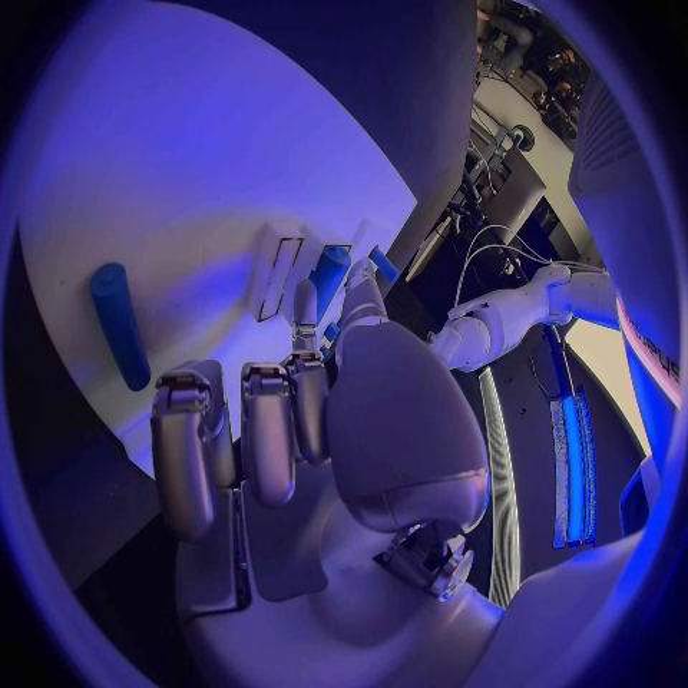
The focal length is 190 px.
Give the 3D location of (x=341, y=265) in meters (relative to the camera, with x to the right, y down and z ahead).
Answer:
(0.002, -0.042, 0.129)

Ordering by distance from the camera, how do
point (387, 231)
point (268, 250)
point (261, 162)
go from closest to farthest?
point (261, 162) < point (268, 250) < point (387, 231)

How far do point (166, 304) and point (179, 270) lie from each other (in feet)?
0.053

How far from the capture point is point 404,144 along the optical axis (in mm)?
138

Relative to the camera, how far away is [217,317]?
0.106 metres

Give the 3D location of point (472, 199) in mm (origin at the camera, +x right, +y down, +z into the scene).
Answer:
(531, -457, 581)

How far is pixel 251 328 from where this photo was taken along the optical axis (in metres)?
0.147

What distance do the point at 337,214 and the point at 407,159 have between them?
4.25 inches

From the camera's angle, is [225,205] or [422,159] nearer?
[225,205]

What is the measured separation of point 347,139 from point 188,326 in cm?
12.8

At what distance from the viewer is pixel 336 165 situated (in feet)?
0.335

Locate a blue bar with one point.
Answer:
(119, 324)

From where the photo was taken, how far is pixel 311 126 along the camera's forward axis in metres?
0.072

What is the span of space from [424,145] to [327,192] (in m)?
0.157

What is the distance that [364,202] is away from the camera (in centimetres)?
15.7

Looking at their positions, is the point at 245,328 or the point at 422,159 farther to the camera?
the point at 422,159

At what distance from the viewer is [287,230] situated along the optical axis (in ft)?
0.326

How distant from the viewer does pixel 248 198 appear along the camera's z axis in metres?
0.075
